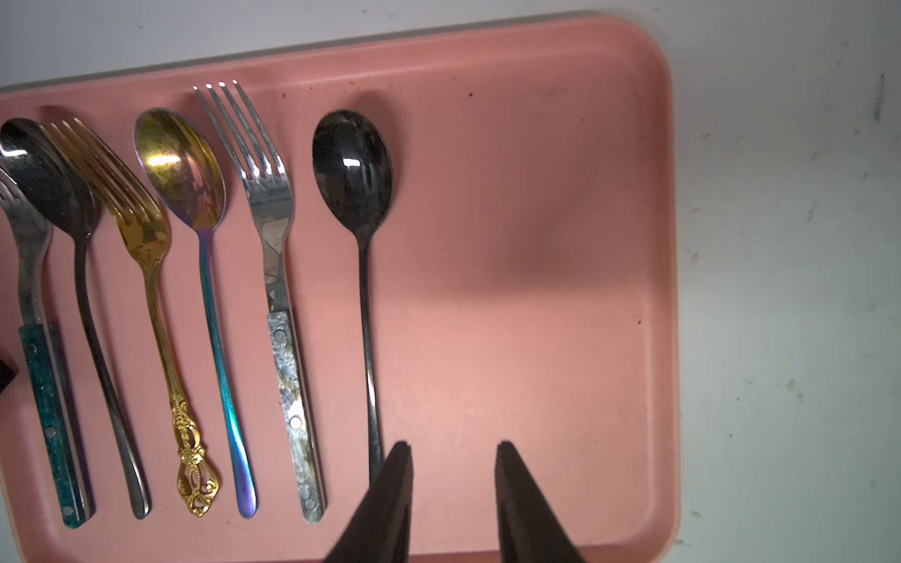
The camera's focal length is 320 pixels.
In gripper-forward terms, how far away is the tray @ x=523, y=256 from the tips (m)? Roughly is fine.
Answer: 0.09 m
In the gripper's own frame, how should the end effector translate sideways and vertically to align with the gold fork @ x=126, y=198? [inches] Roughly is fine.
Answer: Left by 7 in, then up by 2 in
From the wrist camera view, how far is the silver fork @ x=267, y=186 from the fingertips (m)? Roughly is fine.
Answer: 0.16 m
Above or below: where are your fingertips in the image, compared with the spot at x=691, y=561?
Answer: Above
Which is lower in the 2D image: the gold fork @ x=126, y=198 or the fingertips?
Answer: The fingertips
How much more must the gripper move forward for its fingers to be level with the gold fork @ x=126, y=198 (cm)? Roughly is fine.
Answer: 11 cm
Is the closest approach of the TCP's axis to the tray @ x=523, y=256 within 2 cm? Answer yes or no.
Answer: No
